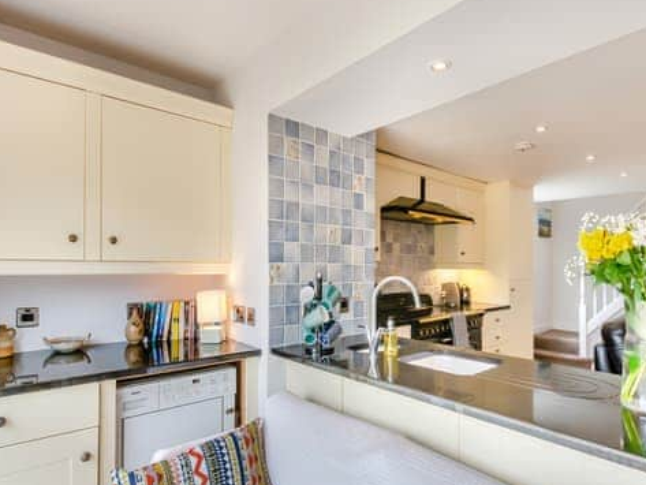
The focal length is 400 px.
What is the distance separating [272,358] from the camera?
207 cm

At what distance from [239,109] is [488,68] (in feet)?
4.44

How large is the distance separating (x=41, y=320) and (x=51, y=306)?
0.08 meters

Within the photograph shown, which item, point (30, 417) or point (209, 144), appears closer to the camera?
point (30, 417)

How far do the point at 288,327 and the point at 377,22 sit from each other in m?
1.46

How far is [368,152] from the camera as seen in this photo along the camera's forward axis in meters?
2.56

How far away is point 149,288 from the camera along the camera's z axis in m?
2.37

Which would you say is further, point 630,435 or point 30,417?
point 30,417

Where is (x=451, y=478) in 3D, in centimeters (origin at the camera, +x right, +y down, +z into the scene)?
(34, 62, 100)

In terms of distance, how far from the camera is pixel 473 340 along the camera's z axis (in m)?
3.69

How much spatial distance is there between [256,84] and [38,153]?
1047mm

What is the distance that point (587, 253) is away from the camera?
3.42ft

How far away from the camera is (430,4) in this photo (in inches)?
49.0

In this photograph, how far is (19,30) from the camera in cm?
204

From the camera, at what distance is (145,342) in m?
2.26

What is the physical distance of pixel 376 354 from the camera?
5.85 feet

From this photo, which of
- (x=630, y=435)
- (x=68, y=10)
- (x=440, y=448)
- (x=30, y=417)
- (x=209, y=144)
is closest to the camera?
(x=630, y=435)

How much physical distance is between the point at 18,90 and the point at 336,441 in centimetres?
192

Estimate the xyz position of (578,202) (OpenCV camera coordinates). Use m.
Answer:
(4.33, -0.66, 6.56)

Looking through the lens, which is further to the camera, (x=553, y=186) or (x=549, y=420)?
(x=553, y=186)

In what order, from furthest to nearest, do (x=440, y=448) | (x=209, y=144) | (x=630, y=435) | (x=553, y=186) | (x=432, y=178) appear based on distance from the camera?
1. (x=553, y=186)
2. (x=432, y=178)
3. (x=209, y=144)
4. (x=440, y=448)
5. (x=630, y=435)

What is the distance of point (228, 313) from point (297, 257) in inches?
22.7

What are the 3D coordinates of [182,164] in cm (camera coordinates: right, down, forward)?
(-74, -41, 221)
